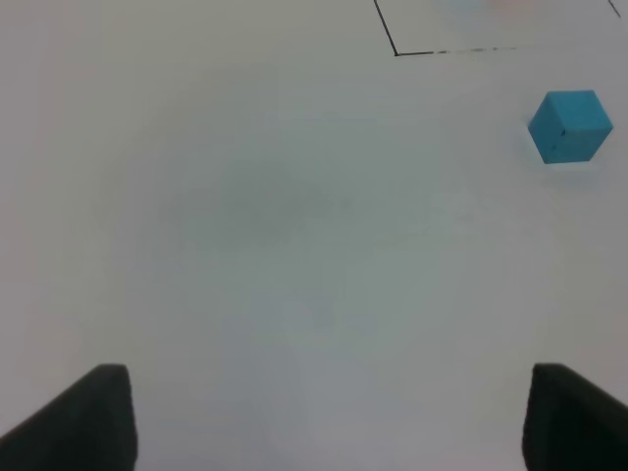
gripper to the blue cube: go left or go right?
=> right
